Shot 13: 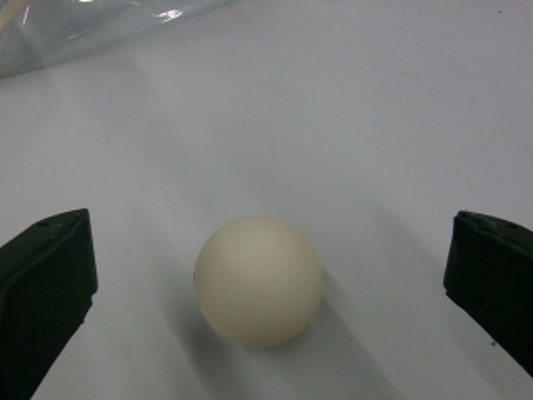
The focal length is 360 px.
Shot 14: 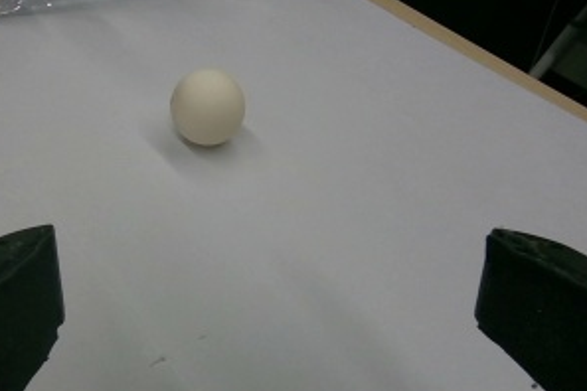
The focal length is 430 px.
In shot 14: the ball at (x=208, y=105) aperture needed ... 3.8 cm.
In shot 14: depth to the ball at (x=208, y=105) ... 21.2 cm.
